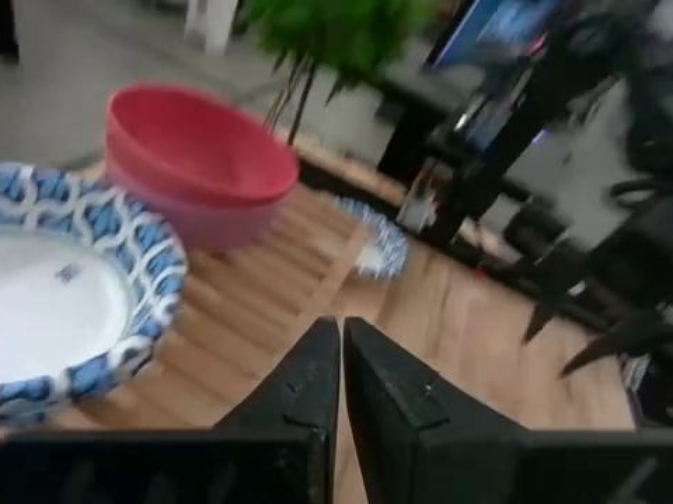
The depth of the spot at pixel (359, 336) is 4 inches.
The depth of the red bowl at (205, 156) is 16 inches.
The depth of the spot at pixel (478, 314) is 30 inches.
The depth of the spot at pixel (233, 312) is 13 inches.
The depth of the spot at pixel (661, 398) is 34 inches.
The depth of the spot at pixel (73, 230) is 12 inches.
